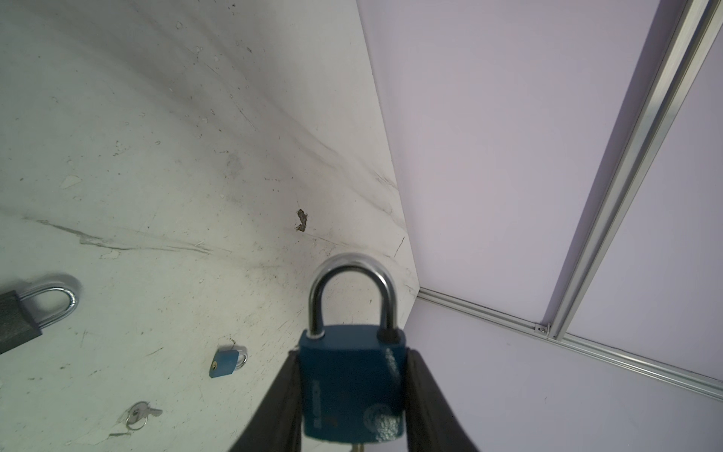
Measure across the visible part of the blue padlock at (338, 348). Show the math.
Real span ≈ 3.6 cm
Opposite edges: (299, 348), (405, 348)
Apparent span = 405 − 299 = 106 px
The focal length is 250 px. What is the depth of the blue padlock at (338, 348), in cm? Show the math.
Distance = focal length × real span ÷ apparent span = 250 × 3.6 ÷ 106 = 8.5 cm
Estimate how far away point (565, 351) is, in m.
0.696
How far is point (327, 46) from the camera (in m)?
0.359
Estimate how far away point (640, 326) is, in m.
0.558
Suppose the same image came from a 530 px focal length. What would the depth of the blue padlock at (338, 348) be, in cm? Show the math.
Distance = focal length × real span ÷ apparent span = 530 × 3.6 ÷ 106 = 18.0 cm
